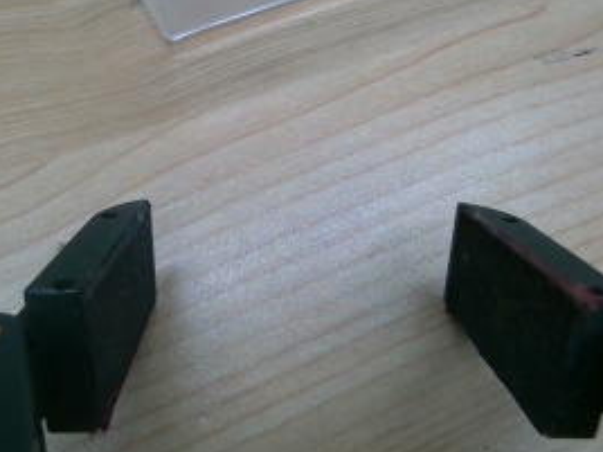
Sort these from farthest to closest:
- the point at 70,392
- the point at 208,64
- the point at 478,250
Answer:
1. the point at 208,64
2. the point at 478,250
3. the point at 70,392

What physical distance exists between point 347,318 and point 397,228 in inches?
1.01

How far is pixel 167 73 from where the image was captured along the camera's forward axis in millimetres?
135

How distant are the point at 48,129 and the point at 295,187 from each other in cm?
6.8

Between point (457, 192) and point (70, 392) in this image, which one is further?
point (457, 192)

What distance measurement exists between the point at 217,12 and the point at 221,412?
0.366ft

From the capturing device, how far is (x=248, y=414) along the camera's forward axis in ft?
0.313

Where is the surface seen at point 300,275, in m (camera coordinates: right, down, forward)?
(-0.001, 0.011, 0.110)

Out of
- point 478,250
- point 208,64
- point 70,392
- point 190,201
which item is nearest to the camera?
point 70,392

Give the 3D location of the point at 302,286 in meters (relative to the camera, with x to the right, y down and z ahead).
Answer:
(0.000, 0.013, 0.109)

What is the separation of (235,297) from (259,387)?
0.77 inches

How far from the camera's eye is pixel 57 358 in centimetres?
6.1

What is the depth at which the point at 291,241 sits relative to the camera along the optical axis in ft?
0.372

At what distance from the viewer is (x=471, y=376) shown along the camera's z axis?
10.3cm

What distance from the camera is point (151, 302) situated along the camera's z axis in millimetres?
101

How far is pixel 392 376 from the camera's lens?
101mm

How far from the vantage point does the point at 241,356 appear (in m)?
0.100

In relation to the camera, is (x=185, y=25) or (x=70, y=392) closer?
(x=70, y=392)

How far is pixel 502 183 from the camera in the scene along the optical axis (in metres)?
0.126

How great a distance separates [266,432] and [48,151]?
87mm

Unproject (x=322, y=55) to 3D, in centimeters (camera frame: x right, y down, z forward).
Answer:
(0.6, -5.0, 14.2)

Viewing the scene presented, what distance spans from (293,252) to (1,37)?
0.112 m

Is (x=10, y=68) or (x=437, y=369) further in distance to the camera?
(x=10, y=68)
